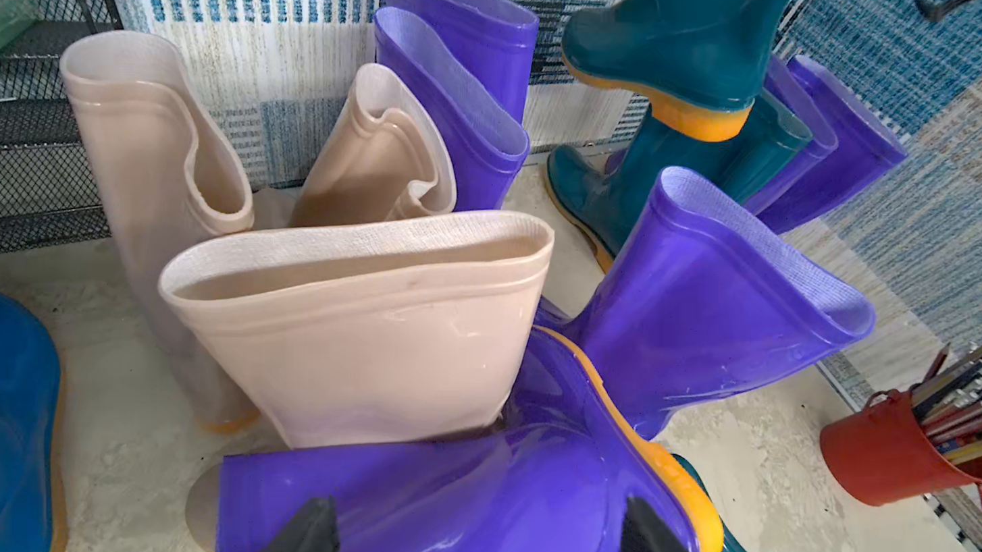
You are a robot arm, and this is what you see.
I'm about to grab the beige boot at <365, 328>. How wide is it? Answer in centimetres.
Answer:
14.6 centimetres
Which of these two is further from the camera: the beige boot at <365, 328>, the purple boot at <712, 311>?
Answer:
the purple boot
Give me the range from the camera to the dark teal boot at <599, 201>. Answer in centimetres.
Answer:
62.9 centimetres
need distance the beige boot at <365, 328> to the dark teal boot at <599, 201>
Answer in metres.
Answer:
0.490 metres
